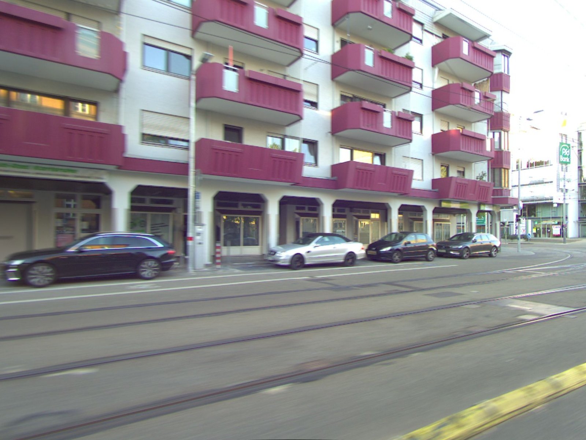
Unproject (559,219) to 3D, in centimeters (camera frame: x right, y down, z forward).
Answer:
(4372, -4, 5870)

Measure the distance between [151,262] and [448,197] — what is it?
19099mm

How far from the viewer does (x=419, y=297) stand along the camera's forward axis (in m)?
7.86

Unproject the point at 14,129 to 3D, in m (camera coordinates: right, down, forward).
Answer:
(-8.06, -2.53, 10.54)

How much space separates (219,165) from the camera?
46.0 ft

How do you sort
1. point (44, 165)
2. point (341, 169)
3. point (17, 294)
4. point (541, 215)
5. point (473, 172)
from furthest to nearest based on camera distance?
point (541, 215)
point (473, 172)
point (341, 169)
point (44, 165)
point (17, 294)

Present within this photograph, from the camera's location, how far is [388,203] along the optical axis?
21.1 meters

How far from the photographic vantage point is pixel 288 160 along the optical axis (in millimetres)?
15619

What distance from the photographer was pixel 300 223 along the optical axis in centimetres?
2221

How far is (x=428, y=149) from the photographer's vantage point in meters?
23.1

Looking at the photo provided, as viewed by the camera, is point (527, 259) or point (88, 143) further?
point (527, 259)

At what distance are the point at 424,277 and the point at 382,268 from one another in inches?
108

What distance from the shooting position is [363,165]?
708 inches

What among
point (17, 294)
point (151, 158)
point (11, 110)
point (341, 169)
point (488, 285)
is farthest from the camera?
point (341, 169)

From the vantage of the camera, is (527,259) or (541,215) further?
(541,215)

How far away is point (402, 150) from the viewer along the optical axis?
71.5ft

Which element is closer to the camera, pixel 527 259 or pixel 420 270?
pixel 420 270

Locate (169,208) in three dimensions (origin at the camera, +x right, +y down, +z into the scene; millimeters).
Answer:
(-6100, -561, 17930)

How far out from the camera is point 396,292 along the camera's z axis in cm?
863

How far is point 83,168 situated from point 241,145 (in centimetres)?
563

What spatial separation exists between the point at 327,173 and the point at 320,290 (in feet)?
34.6

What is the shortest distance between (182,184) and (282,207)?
845 centimetres

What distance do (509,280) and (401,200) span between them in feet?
37.2
